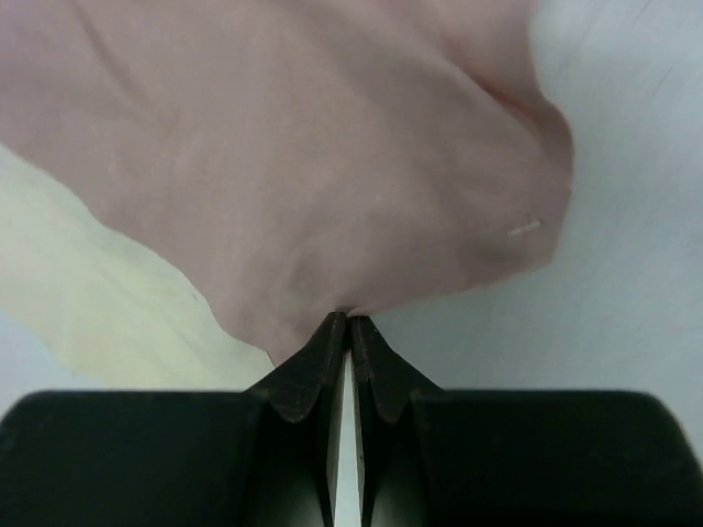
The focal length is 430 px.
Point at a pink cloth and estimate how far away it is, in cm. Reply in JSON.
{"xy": [321, 156], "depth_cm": 12.5}
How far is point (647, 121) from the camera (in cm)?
10.9
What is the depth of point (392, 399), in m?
0.075
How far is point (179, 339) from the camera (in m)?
0.170
